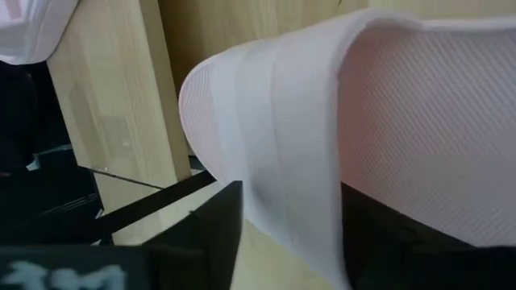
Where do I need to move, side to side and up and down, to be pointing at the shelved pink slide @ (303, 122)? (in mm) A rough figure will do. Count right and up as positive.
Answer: [+3, +35]
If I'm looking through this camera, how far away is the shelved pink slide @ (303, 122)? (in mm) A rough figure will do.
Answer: 77
